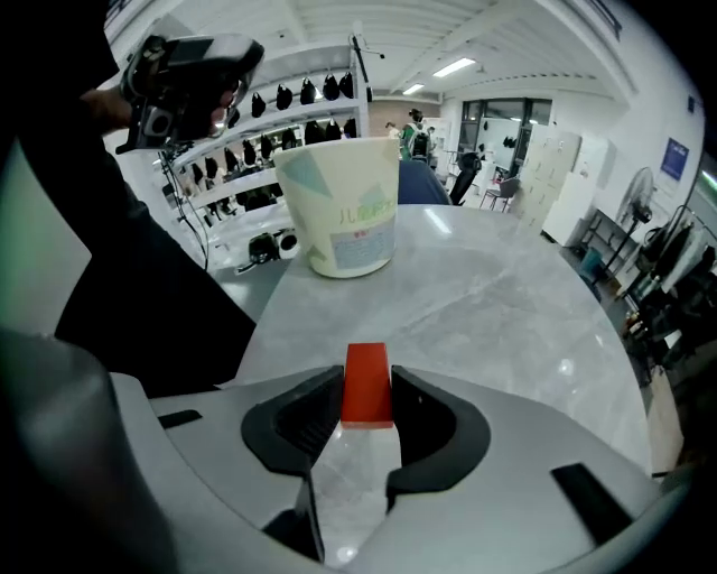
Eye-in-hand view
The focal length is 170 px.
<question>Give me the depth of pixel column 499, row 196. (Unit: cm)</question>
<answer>The estimated depth of pixel column 499, row 196 from the camera is 241.5 cm.</answer>
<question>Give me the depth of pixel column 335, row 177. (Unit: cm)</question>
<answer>The estimated depth of pixel column 335, row 177 from the camera is 16.5 cm.</answer>
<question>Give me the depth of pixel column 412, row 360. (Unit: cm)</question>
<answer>The estimated depth of pixel column 412, row 360 from the camera is 18.2 cm.</answer>
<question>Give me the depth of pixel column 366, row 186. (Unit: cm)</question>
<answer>The estimated depth of pixel column 366, row 186 from the camera is 18.2 cm.</answer>
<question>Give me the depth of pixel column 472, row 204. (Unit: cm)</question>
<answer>The estimated depth of pixel column 472, row 204 from the camera is 300.8 cm.</answer>
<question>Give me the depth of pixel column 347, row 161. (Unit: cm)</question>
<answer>The estimated depth of pixel column 347, row 161 from the camera is 15.5 cm.</answer>
